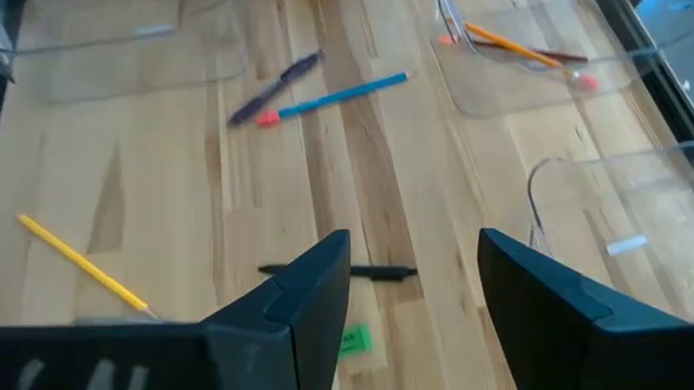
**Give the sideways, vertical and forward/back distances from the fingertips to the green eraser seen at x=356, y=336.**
Left: 34 millimetres, then down: 187 millimetres, then forward: 163 millimetres.

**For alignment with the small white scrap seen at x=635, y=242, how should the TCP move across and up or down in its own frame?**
Right: 240 millimetres, then down: 134 millimetres.

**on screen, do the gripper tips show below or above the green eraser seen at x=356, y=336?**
Above.

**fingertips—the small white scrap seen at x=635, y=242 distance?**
~360 millimetres.

